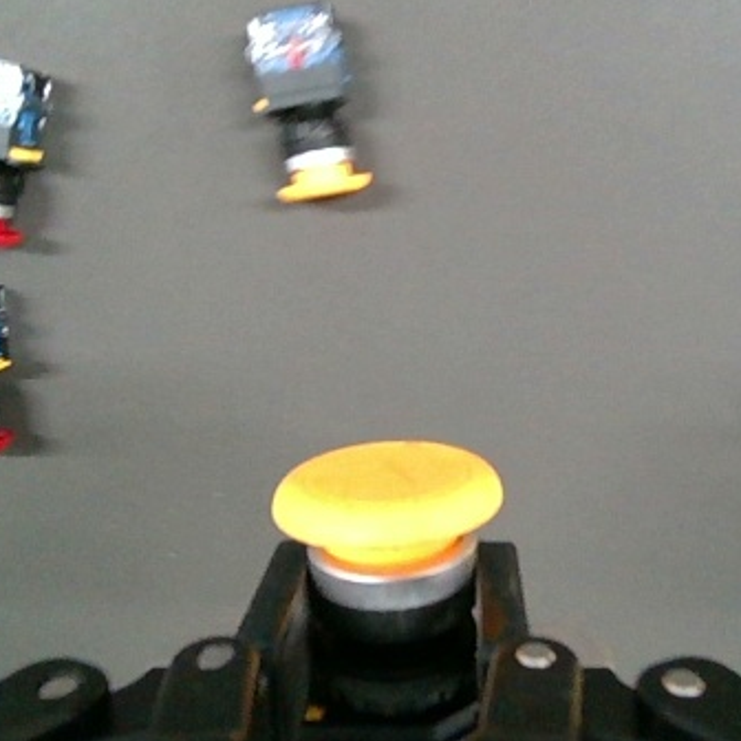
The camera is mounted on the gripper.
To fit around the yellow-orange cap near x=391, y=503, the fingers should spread 3.7 cm.
